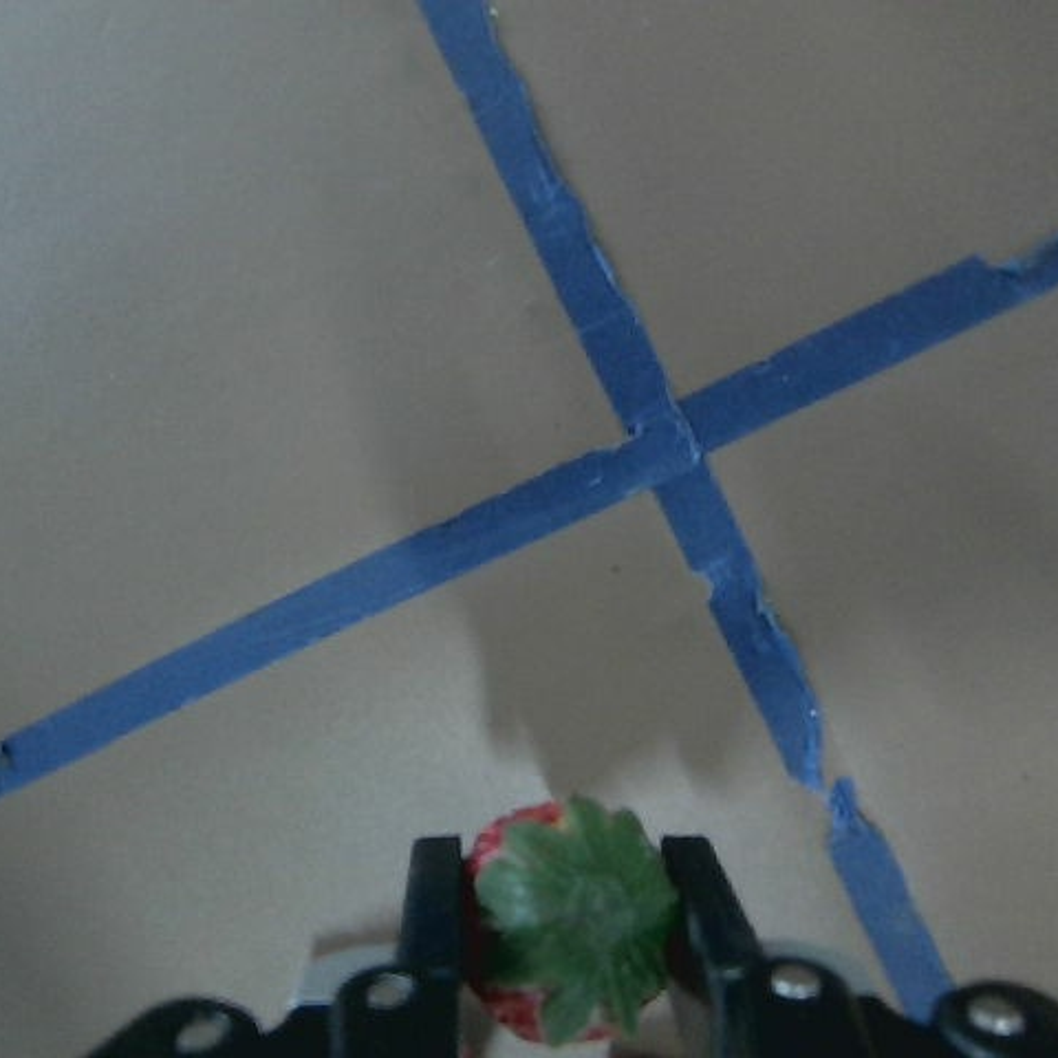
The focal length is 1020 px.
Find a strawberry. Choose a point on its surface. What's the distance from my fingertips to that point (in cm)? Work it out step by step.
Where the fingertips would meet: at (561, 900), depth ≈ 16.0 cm
Strawberry: at (571, 902), depth ≈ 13.3 cm
Ahead = object depth - fingertip depth = 13.3 - 16.0 = -2.7 cm
Right of the fingertips ≈ -0.1 cm
Down from the fingertips ≈ -1.0 cm
Straight-line distance = √(ahead² + right² + down²) = √((-2.7)² + (-0.1)² + (-1.0)²) = 2.9 cm
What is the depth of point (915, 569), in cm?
16.4
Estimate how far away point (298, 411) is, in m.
0.176
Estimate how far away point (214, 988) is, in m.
0.199
